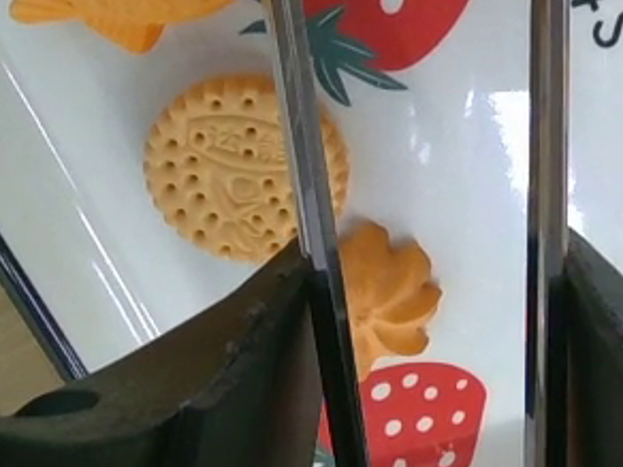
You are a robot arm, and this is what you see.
Which one is closer up, the point at (184,169) or the point at (410,465)?
Answer: The point at (184,169).
From the camera, how far is the point at (286,416), in cm? Roughly is fine. Spell it out.
Answer: Eleven centimetres.
How far does the point at (609,24) lie from the point of view of this shot, in cm? Roughly is fine. Spell it out.
Answer: Nineteen centimetres.
Depth estimate for the point at (359,284), please. (Unit: cm) Roughly is fine. Spell it out.
Answer: Twenty-two centimetres.
What's the camera depth reading for the point at (523,227), in cm? Roughly is fine. Spell it out.
Answer: Twenty-two centimetres.
What depth does the camera see the point at (212,457) at, in cm? Roughly is fine. Spell it out.
Answer: Eight centimetres.
